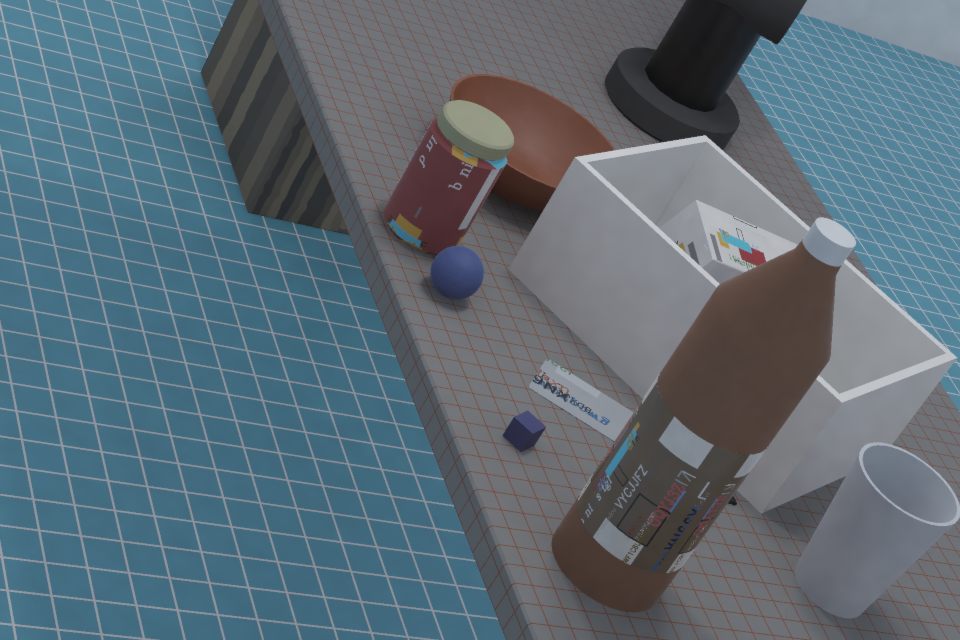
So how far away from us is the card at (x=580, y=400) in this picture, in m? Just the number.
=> 1.68
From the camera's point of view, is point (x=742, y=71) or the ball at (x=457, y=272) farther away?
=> point (x=742, y=71)
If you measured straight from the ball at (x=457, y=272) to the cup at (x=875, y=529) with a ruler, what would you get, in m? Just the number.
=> 0.38
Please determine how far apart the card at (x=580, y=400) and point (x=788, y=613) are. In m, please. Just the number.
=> 0.24
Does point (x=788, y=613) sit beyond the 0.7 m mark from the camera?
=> yes
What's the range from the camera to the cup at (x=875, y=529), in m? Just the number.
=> 1.55
